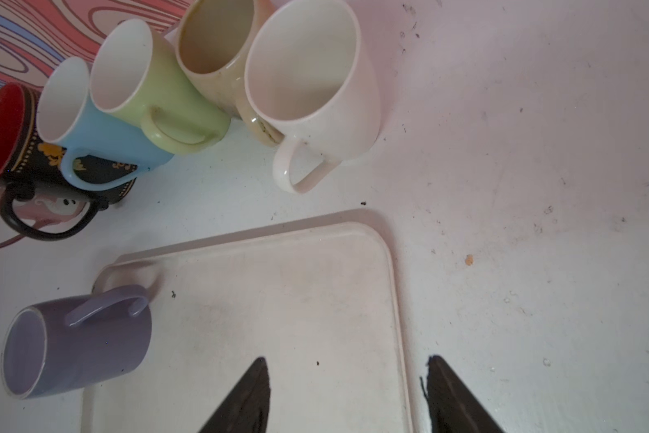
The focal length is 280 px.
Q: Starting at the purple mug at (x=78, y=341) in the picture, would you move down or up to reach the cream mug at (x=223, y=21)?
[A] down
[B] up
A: B
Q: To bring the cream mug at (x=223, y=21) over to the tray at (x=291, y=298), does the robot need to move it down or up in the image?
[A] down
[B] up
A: A
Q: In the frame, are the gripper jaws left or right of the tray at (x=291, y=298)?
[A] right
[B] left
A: A
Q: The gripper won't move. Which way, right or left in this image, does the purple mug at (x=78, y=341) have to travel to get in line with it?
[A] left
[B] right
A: B
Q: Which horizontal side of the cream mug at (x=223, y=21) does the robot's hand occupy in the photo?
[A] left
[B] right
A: B
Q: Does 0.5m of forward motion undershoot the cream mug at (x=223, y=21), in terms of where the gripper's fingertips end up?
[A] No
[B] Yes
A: A
